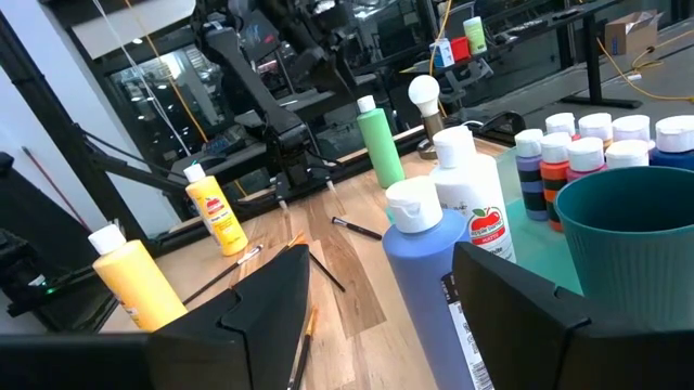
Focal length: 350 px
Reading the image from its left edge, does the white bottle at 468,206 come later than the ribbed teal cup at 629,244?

no

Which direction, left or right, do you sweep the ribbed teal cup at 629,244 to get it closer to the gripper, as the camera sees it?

left

